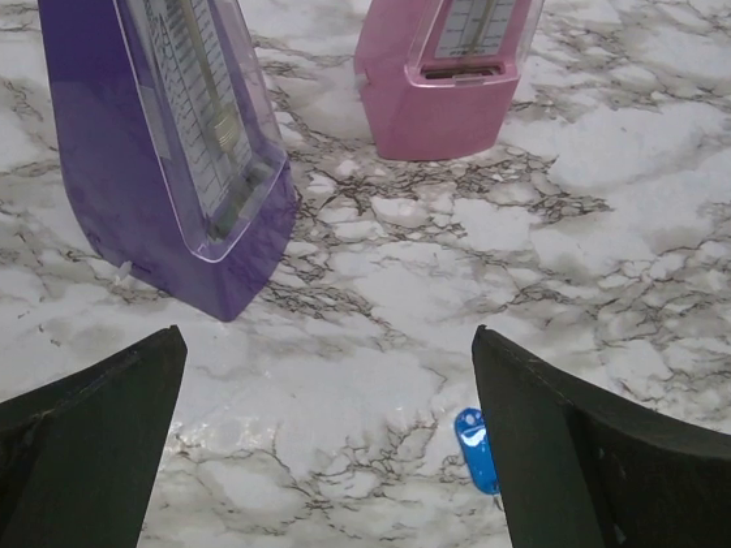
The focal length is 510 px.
Q1. Quick one: depth of the surface at (537, 464), in m? A rough figure will do.
A1. 0.10

Q2. Could you estimate how far the surface at (550, 456) is from the camera, in m? A rough figure will do.
A2. 0.10

Q3. Tell me the distance from the viewpoint to the surface at (504, 349). Report lengths in m. A rough figure will do.
A3. 0.13

Q4. Does the gap between the lens and the surface at (411, 195) exceed 0.7 metres?
A4. No.

Q5. between the surface at (107, 17) and the surface at (322, 421) which is further from camera
A5. surface at (322, 421)

